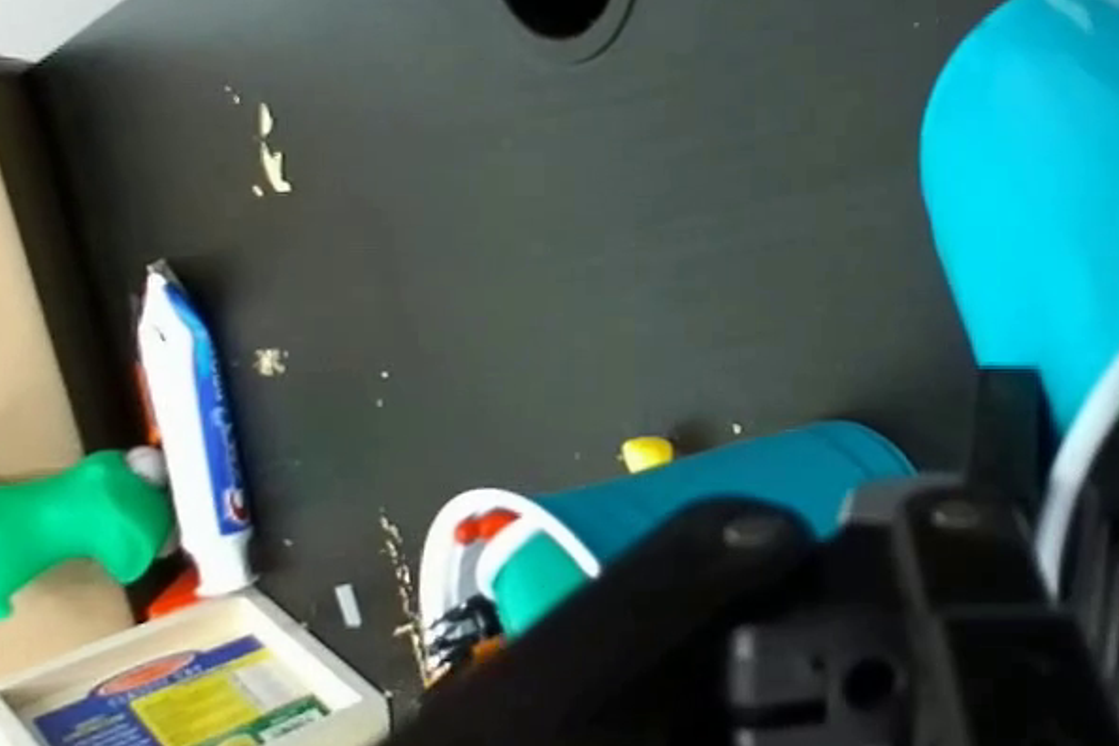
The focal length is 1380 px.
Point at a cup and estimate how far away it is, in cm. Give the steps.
Pixel: (794, 468)
Edge pixels: (421, 563), (903, 455)
Span in the image = sqrt((903 - 421)^2 + (563 - 455)^2) = 494 px
Actual span: about 13.2 cm
Distance from the camera = focal length * actual span / span in the image = 1380 * 13.2 / 494 = 36.9 cm
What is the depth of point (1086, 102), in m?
0.17
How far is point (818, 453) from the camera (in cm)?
37.9
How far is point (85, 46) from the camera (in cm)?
72.2
